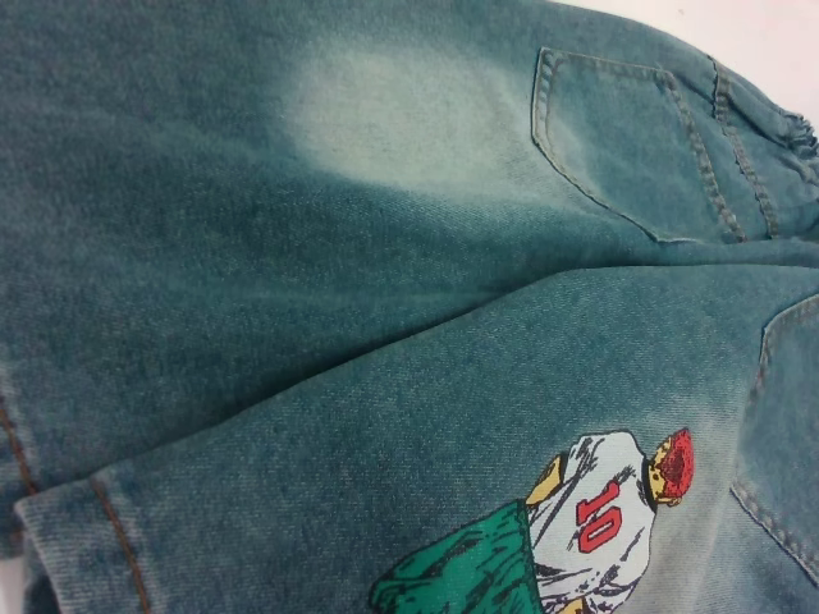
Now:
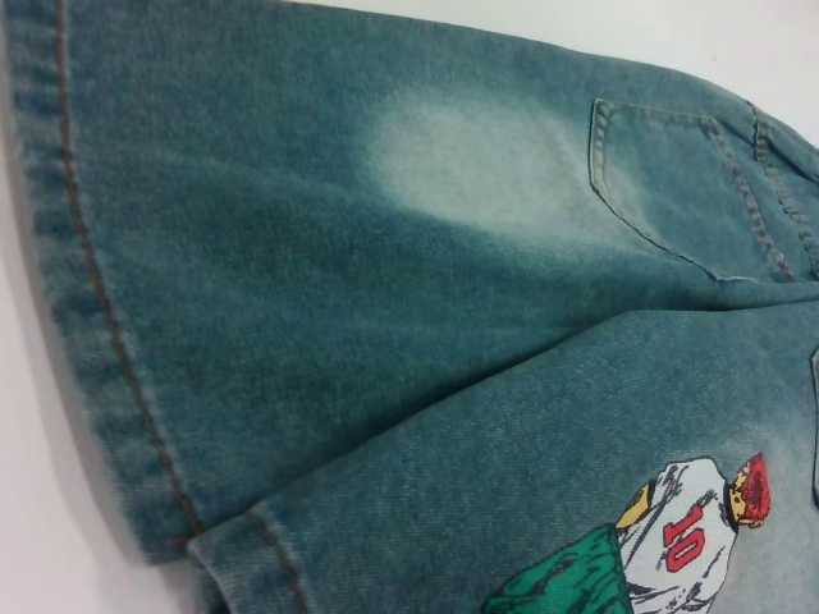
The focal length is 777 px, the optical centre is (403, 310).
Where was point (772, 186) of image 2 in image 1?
[729, 144]
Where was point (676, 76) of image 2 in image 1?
[631, 24]
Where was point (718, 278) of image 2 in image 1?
[659, 239]
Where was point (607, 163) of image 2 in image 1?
[551, 115]
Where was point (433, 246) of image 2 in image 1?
[348, 207]
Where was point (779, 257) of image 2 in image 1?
[732, 219]
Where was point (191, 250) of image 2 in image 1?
[65, 211]
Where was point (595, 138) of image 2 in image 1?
[539, 89]
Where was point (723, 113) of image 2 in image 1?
[681, 67]
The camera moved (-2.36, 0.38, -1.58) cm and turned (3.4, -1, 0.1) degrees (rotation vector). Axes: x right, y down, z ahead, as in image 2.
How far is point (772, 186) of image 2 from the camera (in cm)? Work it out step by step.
Match in image 1: (729, 144)
Lens distortion: small
With the camera's turn undone = (729, 144) rotated by (-3.4, 1, -0.1) degrees = (741, 190)
Parallax in x = 741 − 772 = -31 px
Pixels from centre = 741 − 403 = 338 px
Depth = (focal length × move right − pixels from centre × move ahead) / parallax = (777 × (-2.36) − 338 × (-1.58)) / (-31) = (-1833.72 − (-534.04)) / (-31) = -1299.68 / (-31) = 41.9 cm
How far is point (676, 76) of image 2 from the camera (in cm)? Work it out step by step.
Match in image 1: (631, 24)
Lens distortion: small
With the camera's turn undone = (631, 24) rotated by (-3.4, 1, -0.1) degrees = (641, 74)
Parallax in x = 641 − 676 = -35 px
Pixels from centre = 641 − 403 = 238 px
Depth = (focal length × move right − pixels from centre × move ahead) / parallax = (777 × (-2.36) − 238 × (-1.58)) / (-35) = (-1833.72 − (-376.04)) / (-35) = -1457.68 / (-35) = 41.6 cm
